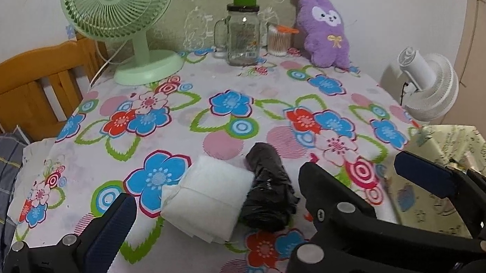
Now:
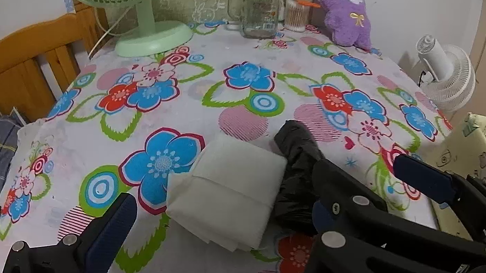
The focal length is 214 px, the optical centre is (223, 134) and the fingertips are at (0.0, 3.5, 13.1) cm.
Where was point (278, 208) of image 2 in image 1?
[245, 210]
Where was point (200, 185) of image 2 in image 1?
[186, 194]
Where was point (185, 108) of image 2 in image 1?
[175, 133]
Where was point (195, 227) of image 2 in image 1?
[182, 225]
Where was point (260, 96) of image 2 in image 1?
[238, 121]
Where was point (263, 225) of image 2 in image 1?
[234, 223]
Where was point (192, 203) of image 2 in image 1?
[180, 208]
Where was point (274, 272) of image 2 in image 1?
[243, 260]
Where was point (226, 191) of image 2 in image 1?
[205, 198]
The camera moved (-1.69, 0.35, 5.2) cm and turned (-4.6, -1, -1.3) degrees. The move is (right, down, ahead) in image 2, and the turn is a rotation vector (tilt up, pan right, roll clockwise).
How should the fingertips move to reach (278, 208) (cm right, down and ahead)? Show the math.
In image 1: (245, 210)
Lens distortion: too large to triangulate
Estimated depth ≈ 13.9 cm
Right of the camera ≈ 3.8 cm
Down from the camera ≈ 5.1 cm
From the fingertips = (right, down, depth) − fingertips = (3.8, 5.1, 13.9) − (0.0, 3.5, 13.1) = (3.8, 1.6, 0.8) cm
Between the fingers? maybe
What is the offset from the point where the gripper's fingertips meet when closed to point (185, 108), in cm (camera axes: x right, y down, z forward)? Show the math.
In image 1: (175, 133)
Lens distortion: small
Without the rotation = (175, 133) rotated by (4.6, 1, 1.3) degrees = (179, 115)
Shift in y = 115 − 108 = 7 px, too small to triangulate
Estimated depth ≈ 24.9 cm
Right of the camera = (x − centre x) × depth / focal length = (185 − 223) × 24.9 / 214 = -4.4 cm
Down from the camera = (y − centre y) × depth / focal length = (108 − 134) × 24.9 / 214 = -3.0 cm
From the fingertips = (right, down, depth) − fingertips = (-4.4, -3.0, 24.9) − (0.0, 3.5, 13.1) = (-4.4, -6.5, 11.8) cm
Between the fingers? no
